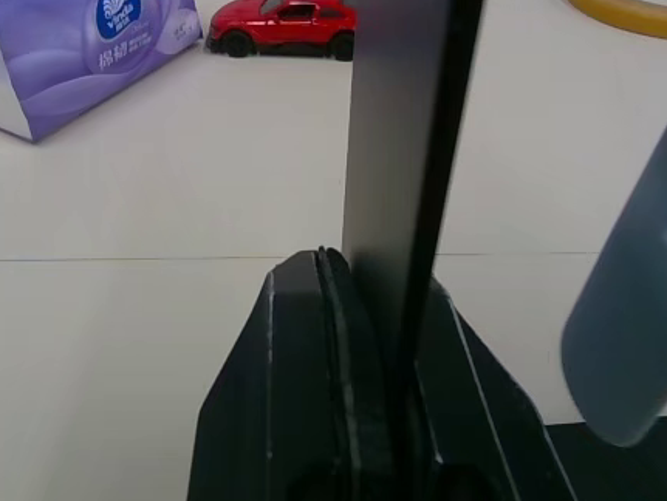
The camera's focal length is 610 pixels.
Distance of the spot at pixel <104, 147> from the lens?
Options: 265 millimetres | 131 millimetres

265 millimetres

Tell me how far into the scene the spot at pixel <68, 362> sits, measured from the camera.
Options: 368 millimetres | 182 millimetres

182 millimetres

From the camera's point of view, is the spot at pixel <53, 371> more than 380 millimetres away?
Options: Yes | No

No

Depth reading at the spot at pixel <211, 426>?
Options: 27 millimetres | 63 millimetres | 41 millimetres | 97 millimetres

63 millimetres

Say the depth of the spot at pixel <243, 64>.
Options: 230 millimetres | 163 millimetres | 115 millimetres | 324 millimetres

324 millimetres

